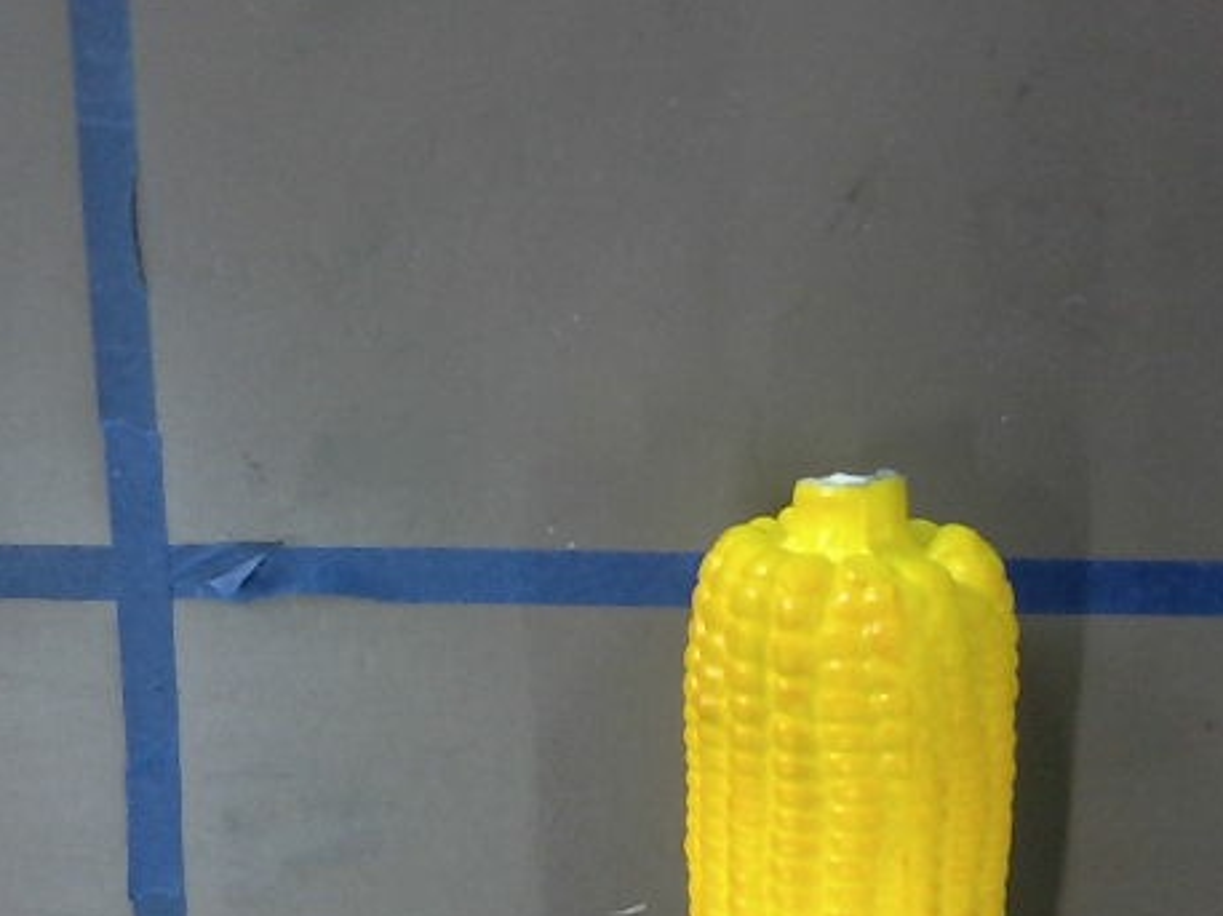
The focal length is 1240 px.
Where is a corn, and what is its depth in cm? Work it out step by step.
Location: (855, 631)
Edges: (687, 827), (1008, 827)
Apparent size = 1008 - 687 = 321 px
Real size ≈ 4.9 cm
Depth = focal length × real size / apparent size = 1240 × 4.9 / 321 = 18.9 cm
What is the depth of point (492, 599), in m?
0.219
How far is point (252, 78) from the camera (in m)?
0.202
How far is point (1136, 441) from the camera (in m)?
0.212
